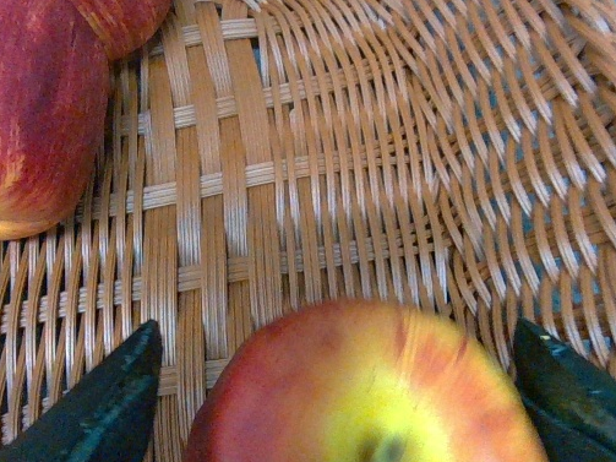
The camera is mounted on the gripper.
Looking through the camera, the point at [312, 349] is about 83 millimetres away.
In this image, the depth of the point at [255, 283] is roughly 155 millimetres.
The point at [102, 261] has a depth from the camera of 155 millimetres.
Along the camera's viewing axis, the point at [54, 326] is 144 millimetres out.
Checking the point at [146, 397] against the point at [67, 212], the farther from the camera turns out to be the point at [67, 212].
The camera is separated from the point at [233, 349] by 149 millimetres.
